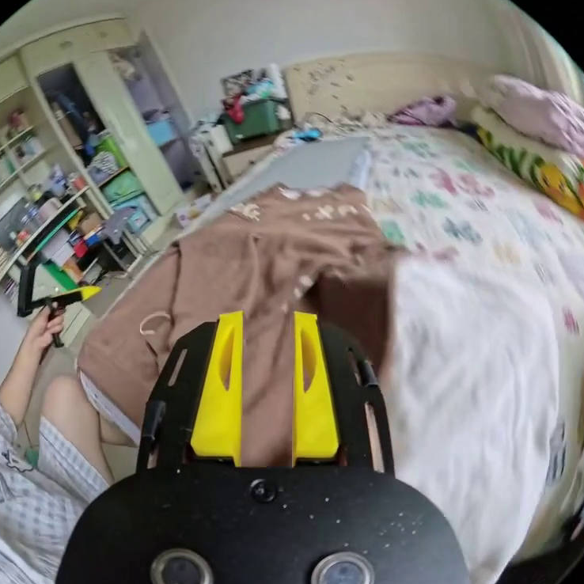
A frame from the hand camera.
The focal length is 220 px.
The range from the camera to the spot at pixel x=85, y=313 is 4.6 feet.
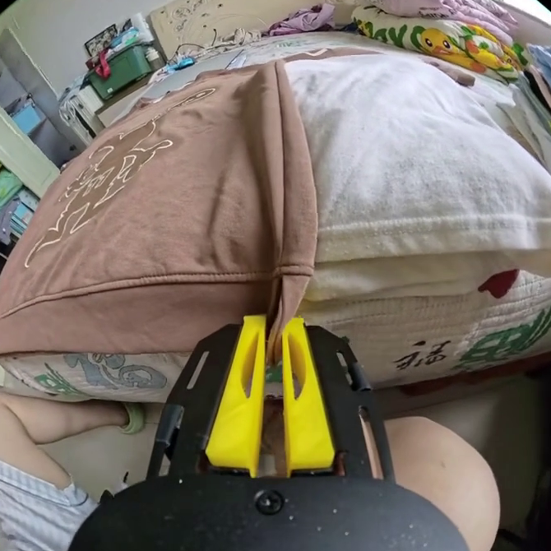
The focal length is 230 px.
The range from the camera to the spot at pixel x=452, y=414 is 1.2 feet.
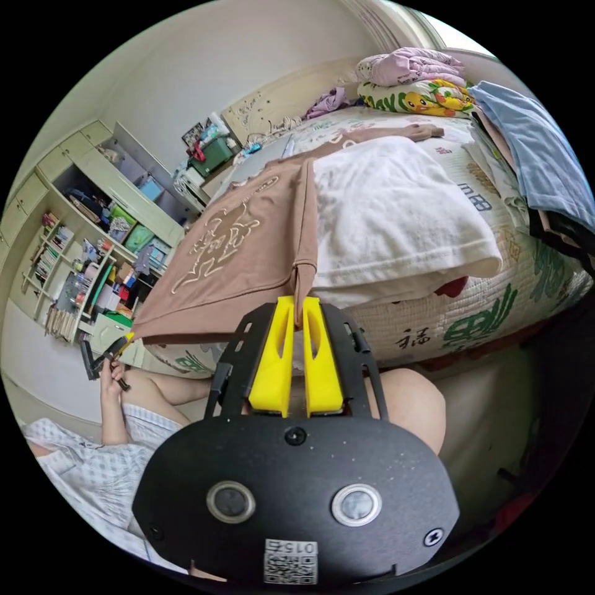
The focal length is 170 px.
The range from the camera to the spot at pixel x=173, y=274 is 1.5 feet.
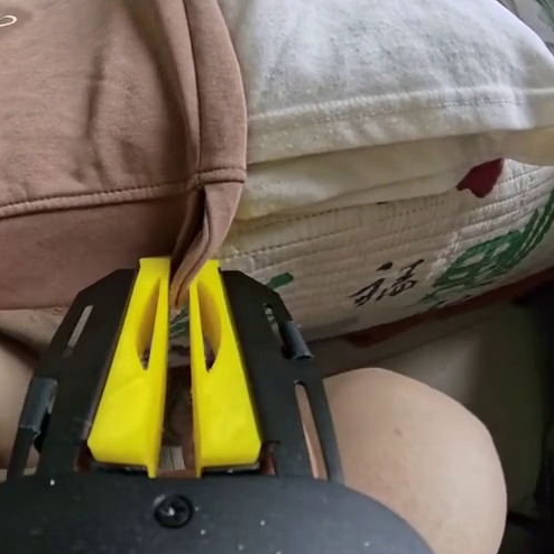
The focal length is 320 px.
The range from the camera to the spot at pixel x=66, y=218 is 0.4 feet.
